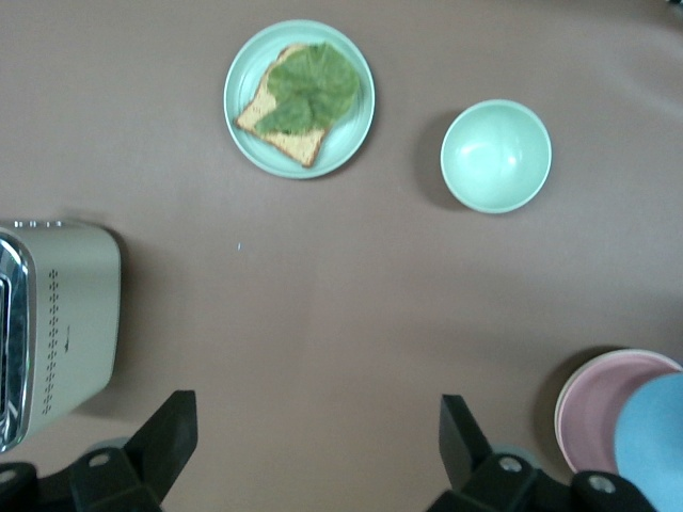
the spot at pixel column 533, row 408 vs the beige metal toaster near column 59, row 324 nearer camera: the beige metal toaster near column 59, row 324
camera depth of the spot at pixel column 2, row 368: 43cm
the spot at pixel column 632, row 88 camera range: 54cm
